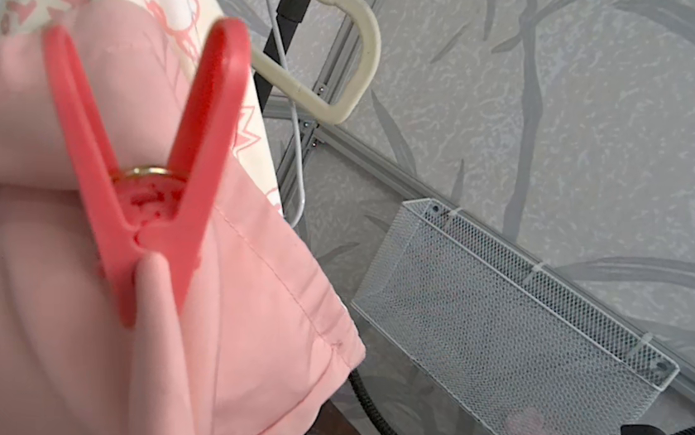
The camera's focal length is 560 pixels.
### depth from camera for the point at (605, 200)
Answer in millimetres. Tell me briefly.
In this image, the depth of the point at (605, 200) is roughly 834 mm.

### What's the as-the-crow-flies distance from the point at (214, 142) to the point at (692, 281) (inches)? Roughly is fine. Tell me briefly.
distance from the point at (214, 142) to the point at (692, 281) is roughly 32 in

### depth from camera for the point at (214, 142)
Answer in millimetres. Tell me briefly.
The distance from the camera to the point at (214, 142) is 99 mm.

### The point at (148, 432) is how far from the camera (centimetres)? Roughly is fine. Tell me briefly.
The point at (148, 432) has a depth from the camera of 7 cm.

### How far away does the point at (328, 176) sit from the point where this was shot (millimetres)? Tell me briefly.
The point at (328, 176) is at a depth of 1046 mm.

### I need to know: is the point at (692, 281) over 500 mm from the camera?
Yep.

